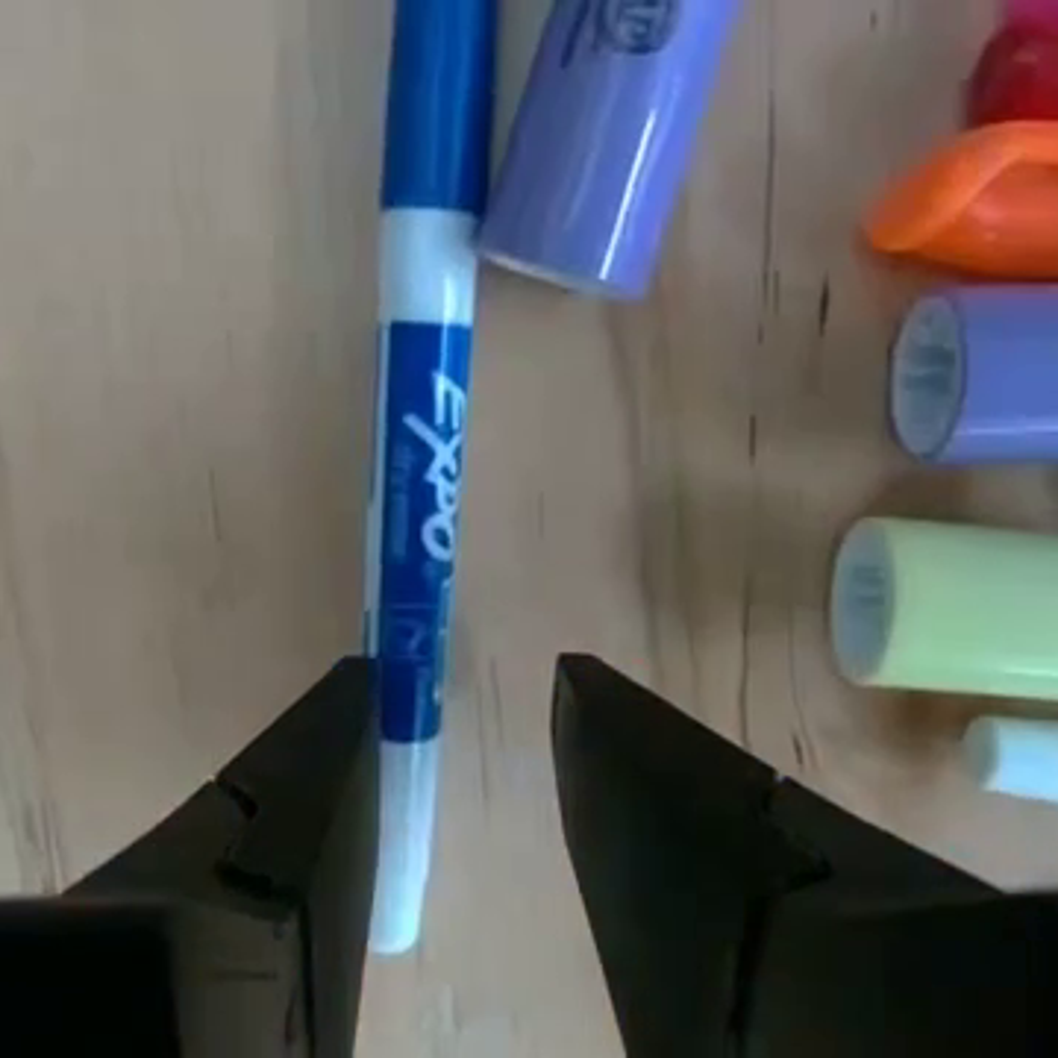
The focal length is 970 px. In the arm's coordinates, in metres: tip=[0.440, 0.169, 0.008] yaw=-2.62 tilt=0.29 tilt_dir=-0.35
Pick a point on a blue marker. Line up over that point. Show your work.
Blue marker: pixel (436, 160)
Where the gripper would land: (487, 669)
Error right in the picture ≈ -0.006 m
Error up in the picture ≈ 0.059 m
Picture right, in the arm's axes = (cos(yaw), sin(yaw)) = (cos(-2.62), sin(-2.62)) = (-0.867, -0.498)
Picture up, in the arm's axes = (-sin(yaw), cos(yaw)) = (0.498, -0.867)
Move = error right × picture right + error up × picture up = -0.006 × (-0.867, -0.498) + 0.059 × (0.498, -0.867) = (0.035, -0.048) m
Target = tip + move = (0.440, 0.169) + (0.035, -0.048) = (0.475, 0.121) m
Length of the move = √(0.035² + (-0.048)²) = 0.059 m
Lined up already (within 0.02 m)? 0.059 ≥ 0.02, so no
